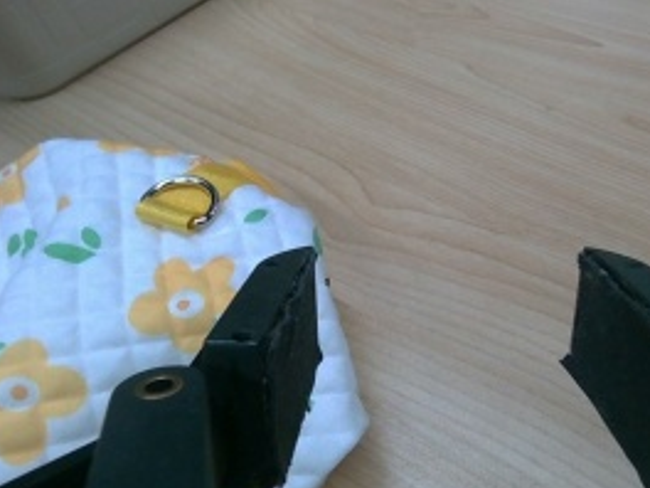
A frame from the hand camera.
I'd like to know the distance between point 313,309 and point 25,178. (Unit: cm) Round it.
14 cm
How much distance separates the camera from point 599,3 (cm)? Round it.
30 cm
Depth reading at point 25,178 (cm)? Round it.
20 cm
